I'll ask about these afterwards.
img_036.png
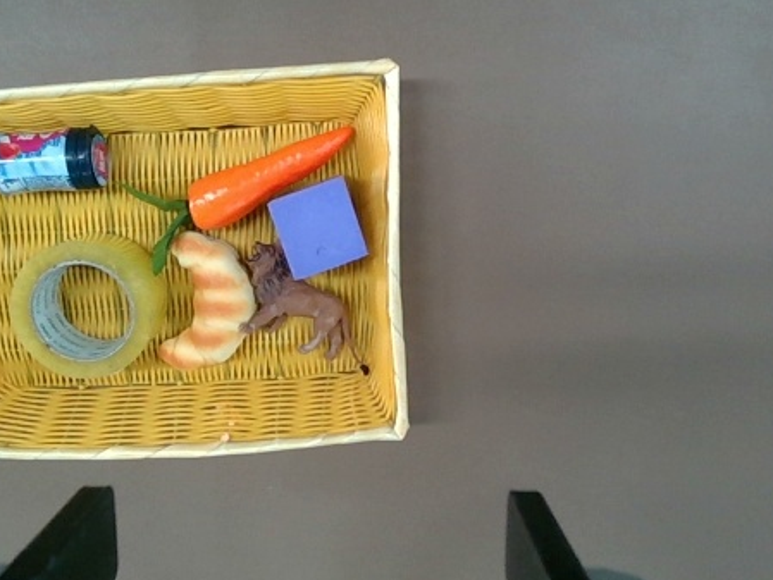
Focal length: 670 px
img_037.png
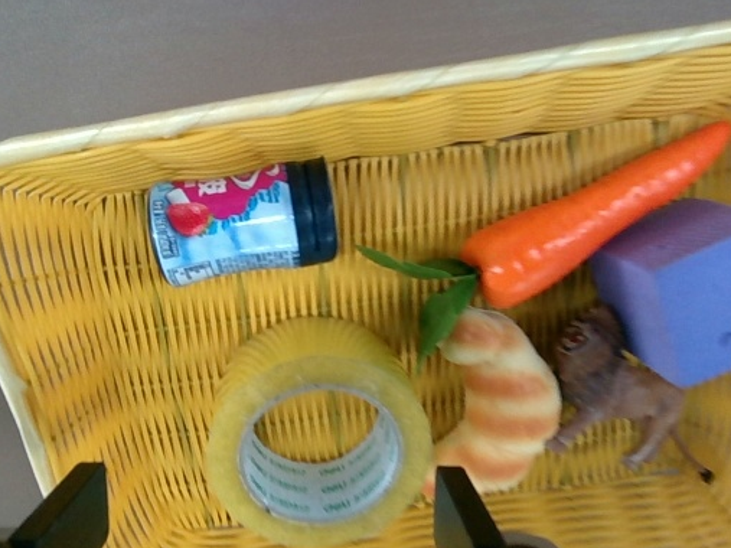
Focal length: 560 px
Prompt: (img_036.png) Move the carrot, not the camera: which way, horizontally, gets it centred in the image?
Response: Right.

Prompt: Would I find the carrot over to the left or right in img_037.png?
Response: Right.

